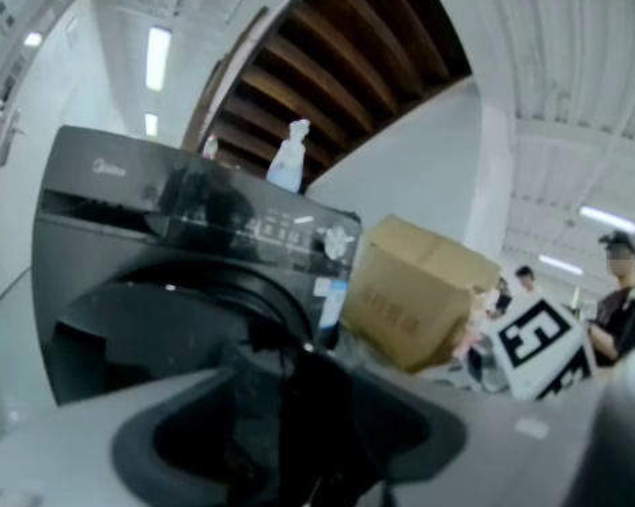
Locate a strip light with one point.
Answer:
(157,59)

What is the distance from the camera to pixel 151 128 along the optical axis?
8.739ft

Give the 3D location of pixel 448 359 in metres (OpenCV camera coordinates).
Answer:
(0.505, 0.388, 0.661)

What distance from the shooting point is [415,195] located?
61.84 inches

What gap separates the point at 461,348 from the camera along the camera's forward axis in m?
0.64

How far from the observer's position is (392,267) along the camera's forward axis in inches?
34.75

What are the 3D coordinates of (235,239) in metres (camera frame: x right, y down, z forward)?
(-0.120, -0.021, 0.288)

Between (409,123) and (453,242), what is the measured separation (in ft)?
4.38

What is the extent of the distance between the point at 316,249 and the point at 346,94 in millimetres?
1668

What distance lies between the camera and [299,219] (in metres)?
0.35

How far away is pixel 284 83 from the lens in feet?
4.27

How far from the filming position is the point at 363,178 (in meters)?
1.89

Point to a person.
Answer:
(619,320)

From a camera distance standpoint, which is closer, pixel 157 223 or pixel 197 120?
pixel 157 223

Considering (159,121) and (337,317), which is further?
(159,121)

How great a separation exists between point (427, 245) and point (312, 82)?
1.36 metres

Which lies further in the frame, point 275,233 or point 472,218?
point 472,218

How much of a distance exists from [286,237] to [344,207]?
1761 millimetres

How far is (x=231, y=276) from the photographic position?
11.66 inches
